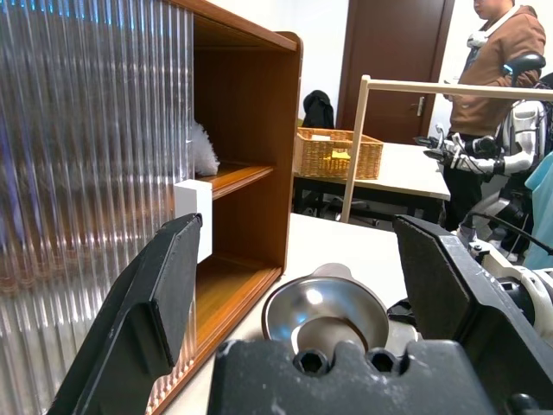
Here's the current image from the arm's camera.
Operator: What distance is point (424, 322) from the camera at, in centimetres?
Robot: about 9.0 cm
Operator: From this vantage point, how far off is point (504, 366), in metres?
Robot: about 0.067 m
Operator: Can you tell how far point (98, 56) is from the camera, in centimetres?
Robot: about 17.3 cm
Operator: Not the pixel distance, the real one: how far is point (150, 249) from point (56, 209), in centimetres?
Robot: about 11.6 cm
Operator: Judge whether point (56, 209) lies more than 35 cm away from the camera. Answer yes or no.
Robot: no
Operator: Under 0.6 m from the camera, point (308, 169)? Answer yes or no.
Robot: no
